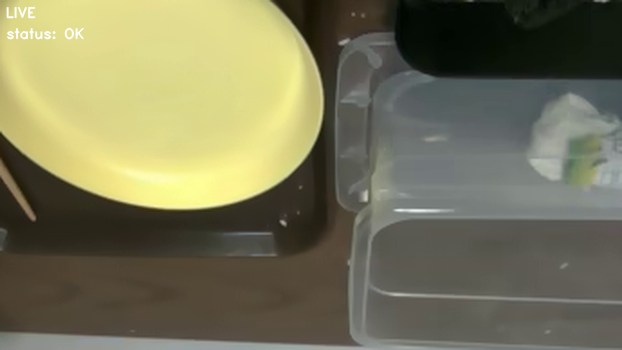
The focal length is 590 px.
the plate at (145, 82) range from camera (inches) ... 12.4
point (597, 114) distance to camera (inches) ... 11.7
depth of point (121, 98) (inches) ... 12.7
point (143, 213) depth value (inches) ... 16.4
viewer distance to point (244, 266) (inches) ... 18.6
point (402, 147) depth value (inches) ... 13.6
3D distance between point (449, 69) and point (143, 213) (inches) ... 9.8
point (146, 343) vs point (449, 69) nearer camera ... point (449, 69)
